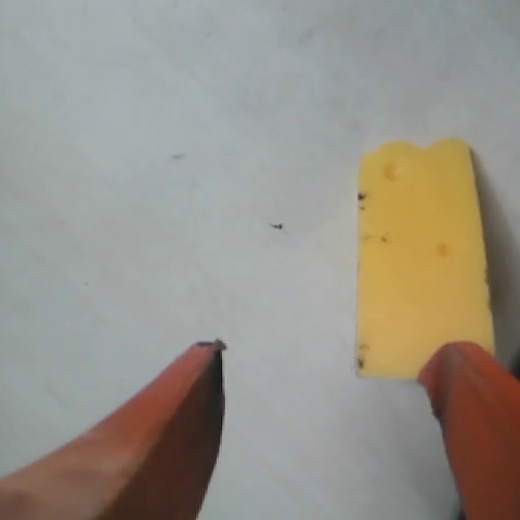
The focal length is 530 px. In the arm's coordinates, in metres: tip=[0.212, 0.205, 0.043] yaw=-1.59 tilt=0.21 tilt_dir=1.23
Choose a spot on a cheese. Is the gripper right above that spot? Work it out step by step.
Cheese: pixel (423, 291)
Going straight down, the gripper lands at: (346, 352)
Error right in the image ≈ 0.018 m
Error up in the image ≈ 0.014 m
Image right, in the arm's axes = (cos(yaw), sin(yaw)) = (cos(-1.59), sin(-1.59)) = (-0.019, -1.000)
Image up, in the arm's axes = (-sin(yaw), cos(yaw)) = (1.000, -0.019)
Move = error right × image right + error up × image up = 0.018 × (-0.019, -1.000) + 0.014 × (1.000, -0.019) = (0.014, -0.018) m
Goal = tip + move = (0.212, 0.205) + (0.014, -0.018) = (0.226, 0.187) m
Distance to move = √(0.014² + (-0.018)²) = 0.023 m
Lined up (within 0.02 m)? 0.023 ≥ 0.02, so no
